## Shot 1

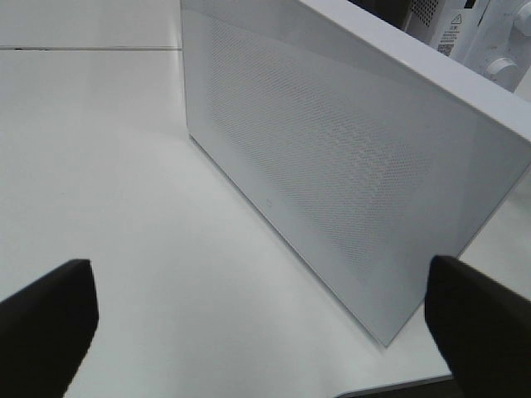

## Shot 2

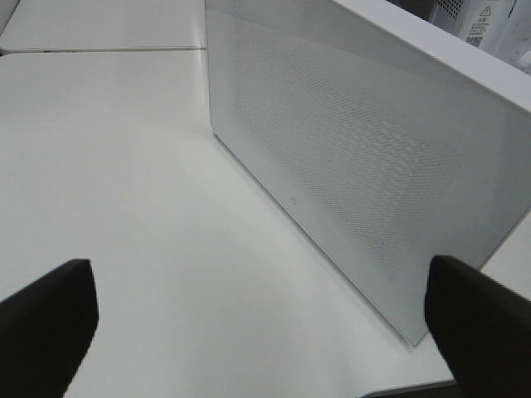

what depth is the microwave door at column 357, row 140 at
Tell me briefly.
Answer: 300 mm, roughly.
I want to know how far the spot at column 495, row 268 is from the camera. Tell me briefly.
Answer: Roughly 423 mm.
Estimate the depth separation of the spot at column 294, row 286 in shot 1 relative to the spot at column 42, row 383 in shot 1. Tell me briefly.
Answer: Estimated 306 mm.
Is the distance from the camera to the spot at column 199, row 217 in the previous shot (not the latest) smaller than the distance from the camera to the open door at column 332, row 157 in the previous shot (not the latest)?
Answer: no
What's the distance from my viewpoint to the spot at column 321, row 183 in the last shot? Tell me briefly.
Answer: Looks like 362 mm.
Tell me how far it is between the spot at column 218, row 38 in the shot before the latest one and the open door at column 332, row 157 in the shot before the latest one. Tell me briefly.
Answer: It comes to 158 mm.
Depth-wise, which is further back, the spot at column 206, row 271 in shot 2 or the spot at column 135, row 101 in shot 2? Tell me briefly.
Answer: My answer is the spot at column 135, row 101 in shot 2.
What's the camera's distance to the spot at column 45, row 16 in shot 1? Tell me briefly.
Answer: Depth: 696 mm.
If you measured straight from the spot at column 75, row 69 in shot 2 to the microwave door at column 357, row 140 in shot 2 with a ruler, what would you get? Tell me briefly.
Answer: My estimate is 491 mm.
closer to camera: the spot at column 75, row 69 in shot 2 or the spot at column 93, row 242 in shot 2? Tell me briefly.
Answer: That's the spot at column 93, row 242 in shot 2.
